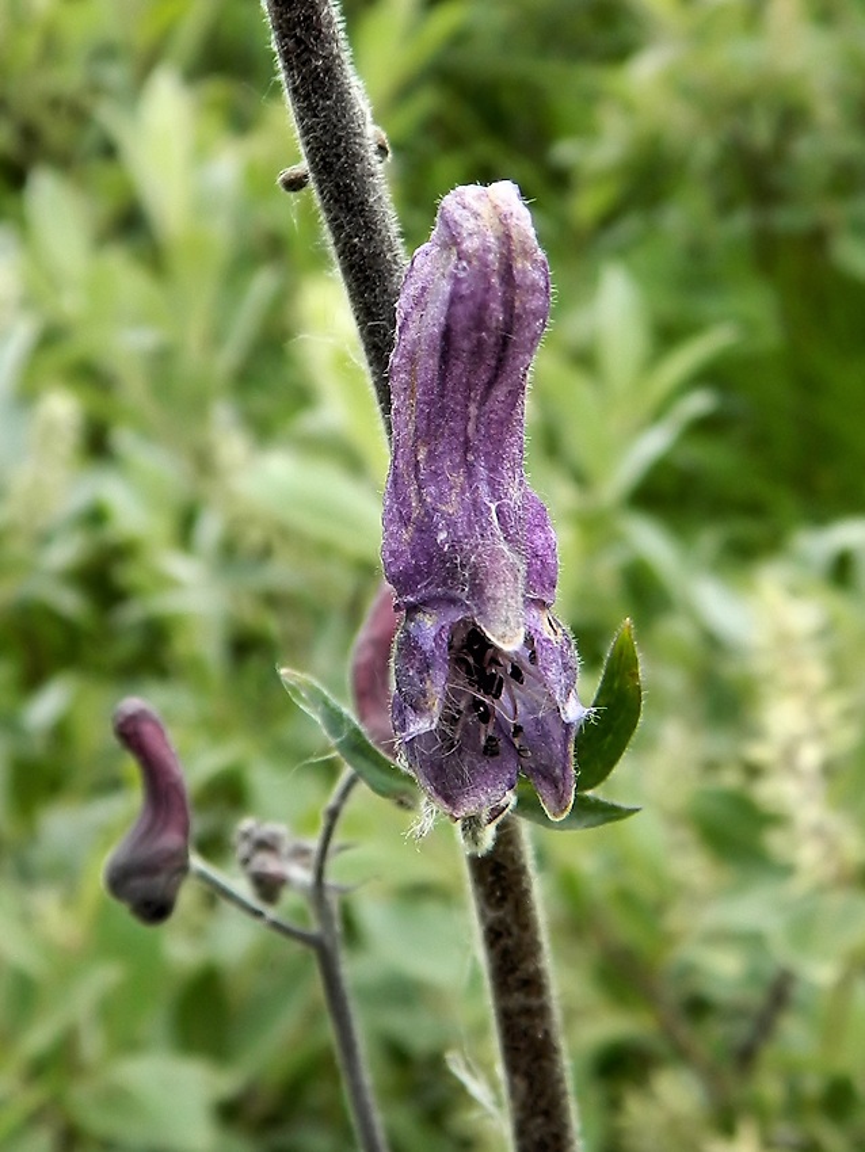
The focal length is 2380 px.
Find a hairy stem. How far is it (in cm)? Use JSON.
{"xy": [524, 995], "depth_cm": 9.3}
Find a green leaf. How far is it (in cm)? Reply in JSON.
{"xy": [610, 712], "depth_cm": 8.7}
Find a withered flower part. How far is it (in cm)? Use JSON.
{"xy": [475, 519], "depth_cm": 8.4}
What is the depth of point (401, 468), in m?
0.09
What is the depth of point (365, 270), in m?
0.09
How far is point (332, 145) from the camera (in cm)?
8.5
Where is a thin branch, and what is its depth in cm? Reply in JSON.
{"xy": [251, 904], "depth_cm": 10.2}
